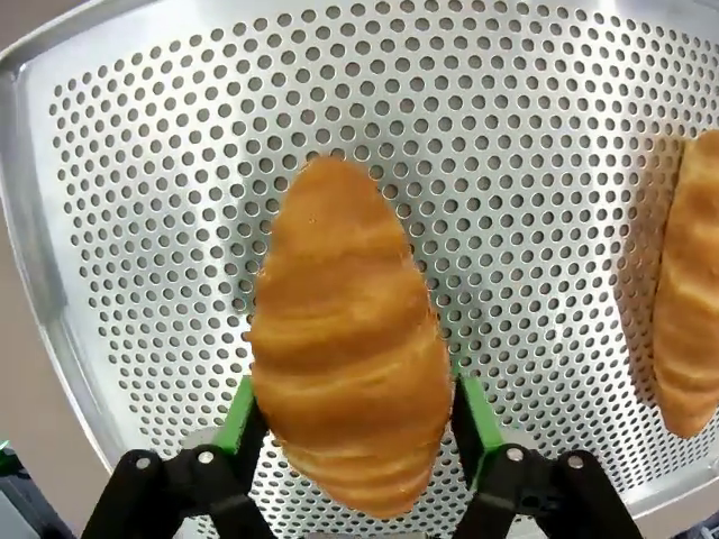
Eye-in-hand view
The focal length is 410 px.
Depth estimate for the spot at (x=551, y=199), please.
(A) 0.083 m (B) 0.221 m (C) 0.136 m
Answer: C
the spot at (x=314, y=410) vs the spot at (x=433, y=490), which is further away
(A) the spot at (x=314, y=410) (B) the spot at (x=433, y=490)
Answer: B
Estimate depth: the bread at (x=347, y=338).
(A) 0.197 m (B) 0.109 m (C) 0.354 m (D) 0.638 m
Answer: B
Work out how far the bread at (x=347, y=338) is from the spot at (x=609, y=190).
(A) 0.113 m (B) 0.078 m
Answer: A
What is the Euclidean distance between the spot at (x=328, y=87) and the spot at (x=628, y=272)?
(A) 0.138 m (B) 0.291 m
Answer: A
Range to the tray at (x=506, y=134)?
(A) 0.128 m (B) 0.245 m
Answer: A
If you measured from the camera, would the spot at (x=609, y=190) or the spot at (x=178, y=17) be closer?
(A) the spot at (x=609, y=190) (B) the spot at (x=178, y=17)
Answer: B
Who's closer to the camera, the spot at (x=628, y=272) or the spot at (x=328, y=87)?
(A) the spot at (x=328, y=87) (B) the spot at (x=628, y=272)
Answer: A
